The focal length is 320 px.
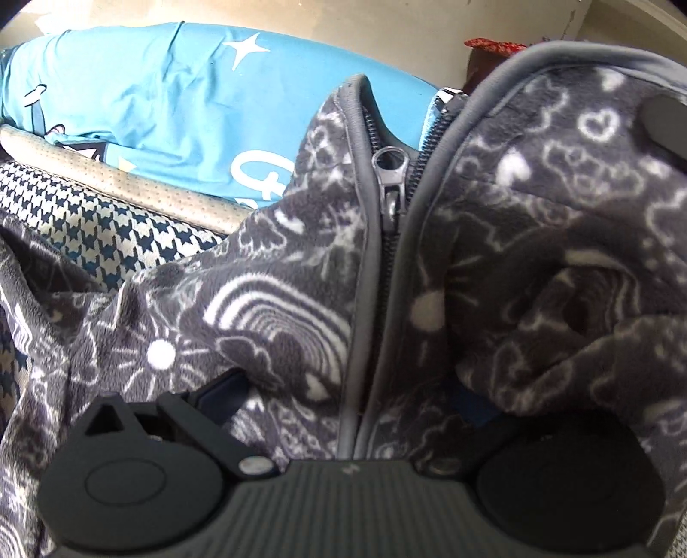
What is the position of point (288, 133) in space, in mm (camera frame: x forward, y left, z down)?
(246, 53, -140)

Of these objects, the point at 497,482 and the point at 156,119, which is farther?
the point at 156,119

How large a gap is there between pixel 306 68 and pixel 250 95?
54mm

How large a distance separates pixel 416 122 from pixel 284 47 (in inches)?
5.50

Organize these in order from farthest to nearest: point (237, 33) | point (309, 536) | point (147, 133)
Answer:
point (147, 133) → point (237, 33) → point (309, 536)

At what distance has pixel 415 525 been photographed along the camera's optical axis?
43 millimetres

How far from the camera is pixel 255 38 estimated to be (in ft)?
0.708

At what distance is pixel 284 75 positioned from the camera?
0.226 meters

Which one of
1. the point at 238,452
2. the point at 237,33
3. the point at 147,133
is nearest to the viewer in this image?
the point at 238,452

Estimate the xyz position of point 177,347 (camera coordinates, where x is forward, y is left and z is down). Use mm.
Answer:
(126, 77, 23)

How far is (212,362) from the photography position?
0.123 metres

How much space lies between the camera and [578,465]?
4.9cm

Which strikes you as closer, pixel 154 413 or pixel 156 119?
pixel 154 413

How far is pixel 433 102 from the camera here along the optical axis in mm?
233

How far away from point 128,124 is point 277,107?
16.4cm

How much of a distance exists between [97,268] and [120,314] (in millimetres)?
100

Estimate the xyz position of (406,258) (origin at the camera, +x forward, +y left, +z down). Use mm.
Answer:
(77, -14, -9)

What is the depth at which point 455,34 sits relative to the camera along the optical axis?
0.930 metres

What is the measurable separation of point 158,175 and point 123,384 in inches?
8.61

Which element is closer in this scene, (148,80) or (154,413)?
(154,413)

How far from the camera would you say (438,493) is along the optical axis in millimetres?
51

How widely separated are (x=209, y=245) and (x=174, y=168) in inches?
3.90

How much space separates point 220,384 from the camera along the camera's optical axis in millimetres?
107
